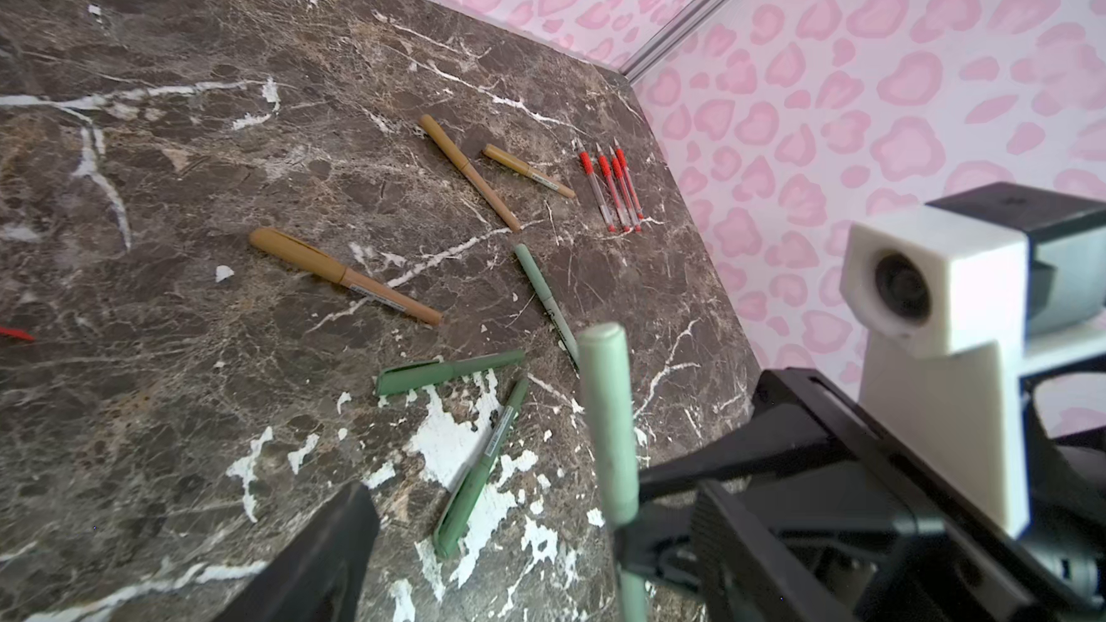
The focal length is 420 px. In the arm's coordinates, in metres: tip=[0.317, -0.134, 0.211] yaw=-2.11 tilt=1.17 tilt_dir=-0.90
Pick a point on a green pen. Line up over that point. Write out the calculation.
Green pen: pixel (454, 519)
Going straight down, the gripper lands at: (278, 536)
Gap right in the picture ≈ 0.102 m
Gap up in the picture ≈ 0.011 m
Picture right, in the arm's axes = (cos(yaw), sin(yaw)) = (cos(-2.11), sin(-2.11)) = (-0.513, -0.858)
Picture up, in the arm's axes = (-sin(yaw), cos(yaw)) = (0.858, -0.513)
Move = gap right × picture right + gap up × picture up = 0.102 × (-0.513, -0.858) + 0.011 × (0.858, -0.513) = (-0.043, -0.093) m
New position = tip + move = (0.317, -0.134) + (-0.043, -0.093) = (0.274, -0.227) m
Length of the move = √((-0.043)² + (-0.093)²) = 0.102 m
Lined up already (within 0.02 m)? 0.102 ≥ 0.02, so no
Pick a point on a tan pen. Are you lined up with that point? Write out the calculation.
Tan pen: pixel (291, 250)
Going straight down, the gripper lands at: (278, 536)
Gap right in the picture ≈ -0.038 m, after correcting for the viewing angle (in raw pixels, the point is right of the landing spot)
Gap up in the picture ≈ 0.150 m
Picture right, in the arm's axes = (cos(yaw), sin(yaw)) = (cos(-2.11), sin(-2.11)) = (-0.513, -0.858)
Picture up, in the arm's axes = (-sin(yaw), cos(yaw)) = (0.858, -0.513)
Move = gap right × picture right + gap up × picture up = -0.038 × (-0.513, -0.858) + 0.150 × (0.858, -0.513) = (0.148, -0.044) m
New position = tip + move = (0.317, -0.134) + (0.148, -0.044) = (0.465, -0.178) m
Length of the move = √(0.148² + (-0.044)²) = 0.154 m
Lined up (within 0.02 m)? 0.154 ≥ 0.02, so no
